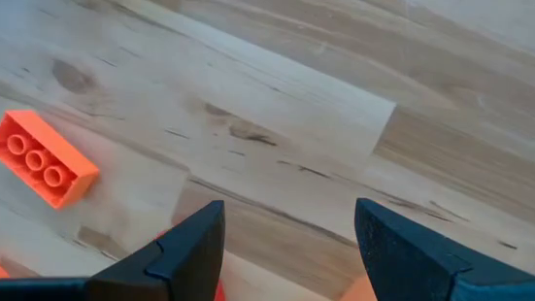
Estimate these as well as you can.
Measured at the fingertips, my distance to the orange block @ column 27, row 146 is 7.5 inches.
